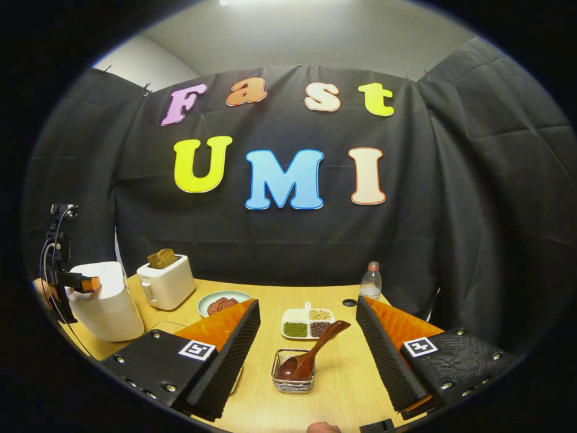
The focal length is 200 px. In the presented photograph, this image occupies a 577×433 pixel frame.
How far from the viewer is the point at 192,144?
84.1 centimetres

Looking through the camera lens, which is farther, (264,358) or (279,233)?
(279,233)

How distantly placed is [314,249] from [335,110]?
0.79 m

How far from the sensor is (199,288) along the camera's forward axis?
2.270ft

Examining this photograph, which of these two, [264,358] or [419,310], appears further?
[419,310]

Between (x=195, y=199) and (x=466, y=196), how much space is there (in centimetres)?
123.8

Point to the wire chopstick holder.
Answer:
(293,380)

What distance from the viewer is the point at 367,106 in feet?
2.64

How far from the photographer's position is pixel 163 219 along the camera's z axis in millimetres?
871

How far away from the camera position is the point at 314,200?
2.747ft

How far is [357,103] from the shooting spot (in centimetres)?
81.1

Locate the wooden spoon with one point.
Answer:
[311, 356]

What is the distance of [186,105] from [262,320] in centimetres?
127.2

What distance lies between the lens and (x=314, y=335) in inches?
16.39

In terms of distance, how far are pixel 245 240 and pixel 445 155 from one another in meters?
1.07

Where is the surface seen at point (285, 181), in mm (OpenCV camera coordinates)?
(-16, -174, 844)

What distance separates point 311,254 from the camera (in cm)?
84.5

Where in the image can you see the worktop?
[340,385]

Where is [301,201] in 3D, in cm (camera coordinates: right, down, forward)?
(5.6, -7.3, 84.2)

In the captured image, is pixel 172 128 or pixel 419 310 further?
pixel 172 128
